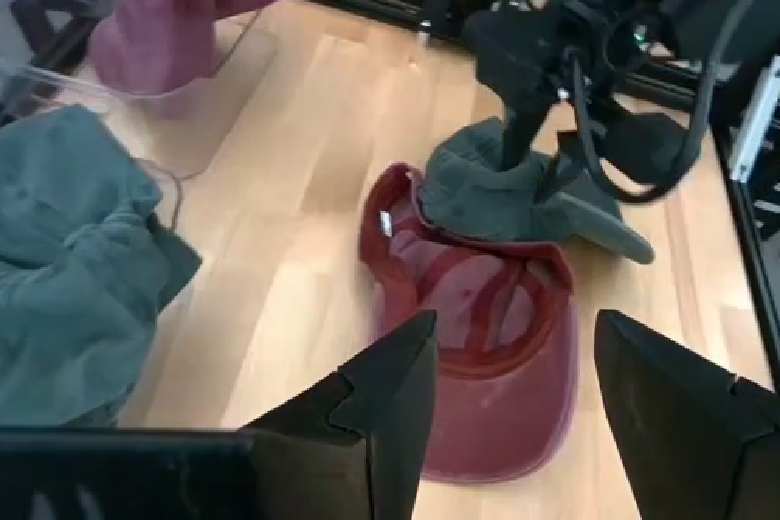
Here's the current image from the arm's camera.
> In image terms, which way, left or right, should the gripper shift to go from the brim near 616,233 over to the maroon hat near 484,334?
Left
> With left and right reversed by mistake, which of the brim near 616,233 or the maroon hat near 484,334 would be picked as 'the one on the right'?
The maroon hat
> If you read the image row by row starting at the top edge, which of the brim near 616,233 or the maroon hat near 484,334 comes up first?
The brim
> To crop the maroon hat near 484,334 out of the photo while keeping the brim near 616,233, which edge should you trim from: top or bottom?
Bottom
